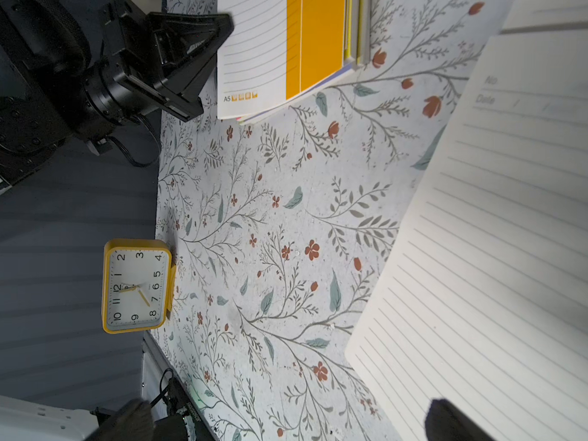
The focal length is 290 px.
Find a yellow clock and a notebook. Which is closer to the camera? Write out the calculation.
Yellow clock: at (138, 269), depth ≈ 47.9 cm
Notebook: at (297, 45), depth ≈ 22.7 cm
Depths: 22.7 < 47.9
Closer to the camera: notebook
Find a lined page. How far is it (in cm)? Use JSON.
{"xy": [538, 309], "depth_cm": 13.7}
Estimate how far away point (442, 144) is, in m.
0.168
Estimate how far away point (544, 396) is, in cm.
13.5
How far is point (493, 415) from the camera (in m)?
0.150
